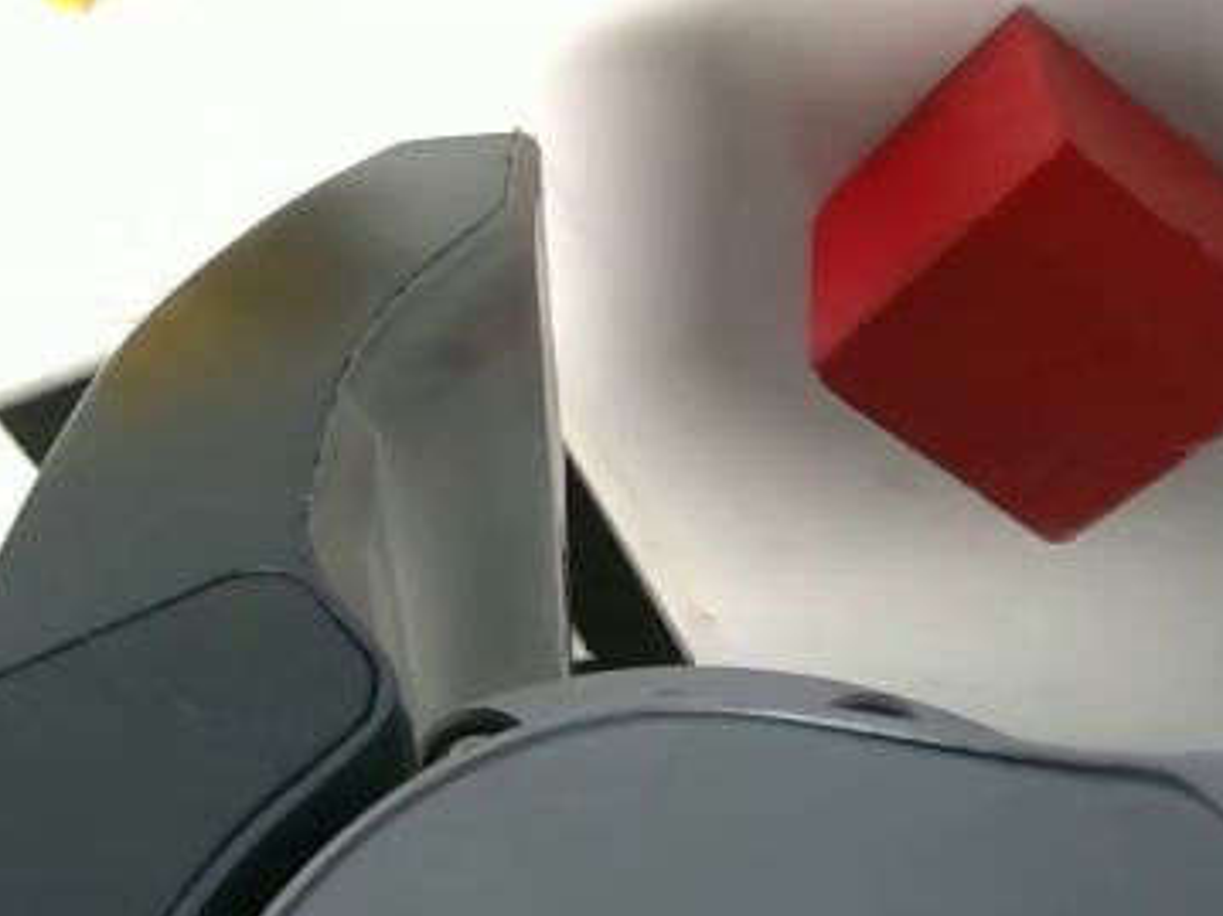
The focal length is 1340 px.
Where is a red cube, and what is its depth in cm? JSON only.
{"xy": [1057, 280], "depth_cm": 14.3}
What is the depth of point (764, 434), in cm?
21.1
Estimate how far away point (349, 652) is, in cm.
7.0
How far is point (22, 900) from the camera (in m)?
0.061
